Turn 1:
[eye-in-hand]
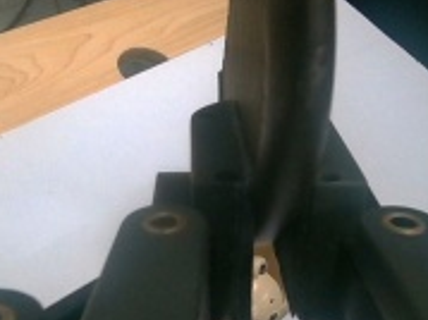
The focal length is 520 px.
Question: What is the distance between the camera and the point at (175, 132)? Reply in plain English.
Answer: The depth of the point at (175, 132) is 37.9 centimetres.

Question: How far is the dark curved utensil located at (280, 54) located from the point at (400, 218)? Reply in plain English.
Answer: The 3D distance between the dark curved utensil located at (280, 54) and the point at (400, 218) comes to 3.2 centimetres.

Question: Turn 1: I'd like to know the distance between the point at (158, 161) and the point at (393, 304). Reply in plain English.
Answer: The segment joining the point at (158, 161) and the point at (393, 304) has a length of 29.8 centimetres.

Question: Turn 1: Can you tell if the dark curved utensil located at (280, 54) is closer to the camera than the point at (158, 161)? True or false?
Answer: true

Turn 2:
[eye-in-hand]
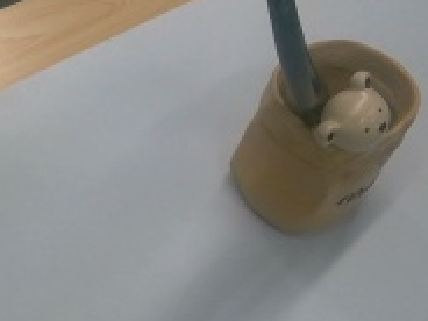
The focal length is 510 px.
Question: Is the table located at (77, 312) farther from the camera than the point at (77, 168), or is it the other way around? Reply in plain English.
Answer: Checking the table located at (77, 312) against the point at (77, 168), the farther from the camera turns out to be the point at (77, 168).

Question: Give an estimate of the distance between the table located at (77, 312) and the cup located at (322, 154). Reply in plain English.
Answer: The vector from the table located at (77, 312) to the cup located at (322, 154) has a length of 14.0 centimetres.

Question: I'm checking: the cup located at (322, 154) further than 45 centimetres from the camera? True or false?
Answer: false

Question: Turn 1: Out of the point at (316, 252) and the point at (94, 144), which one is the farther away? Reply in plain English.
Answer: Of the point at (316, 252) and the point at (94, 144), the one sitting further away is the point at (94, 144).

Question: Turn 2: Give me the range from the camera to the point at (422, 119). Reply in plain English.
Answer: From the lens, the point at (422, 119) is about 36.2 centimetres away.

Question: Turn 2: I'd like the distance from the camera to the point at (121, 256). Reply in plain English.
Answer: From the lens, the point at (121, 256) is about 26.5 centimetres away.

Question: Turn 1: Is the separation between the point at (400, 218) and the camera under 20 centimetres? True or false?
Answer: true

